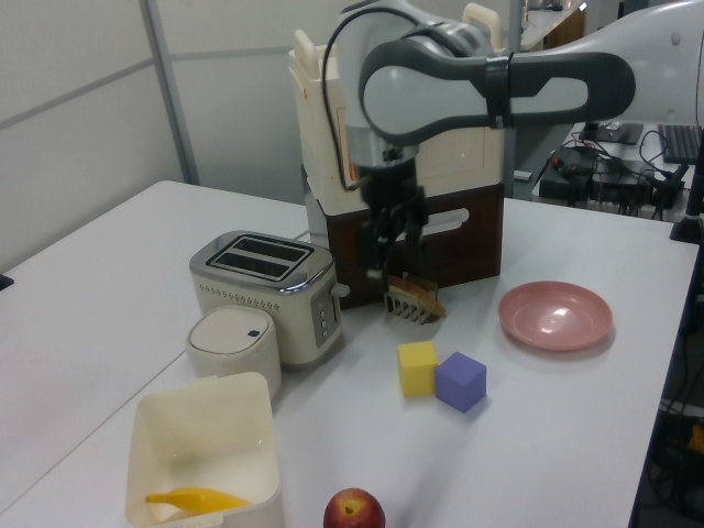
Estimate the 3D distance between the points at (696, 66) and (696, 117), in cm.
4.9
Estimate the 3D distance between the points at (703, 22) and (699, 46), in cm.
2.2
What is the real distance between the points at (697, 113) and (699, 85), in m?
0.030
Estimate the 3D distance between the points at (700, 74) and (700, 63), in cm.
0.9
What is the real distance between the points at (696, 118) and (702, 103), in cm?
1.9
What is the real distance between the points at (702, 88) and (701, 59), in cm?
2.4
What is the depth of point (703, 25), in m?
0.562
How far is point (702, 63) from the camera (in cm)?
56.1
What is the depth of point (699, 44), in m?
0.561
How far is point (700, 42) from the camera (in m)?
0.560
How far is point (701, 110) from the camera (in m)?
0.583
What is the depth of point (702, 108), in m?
0.581
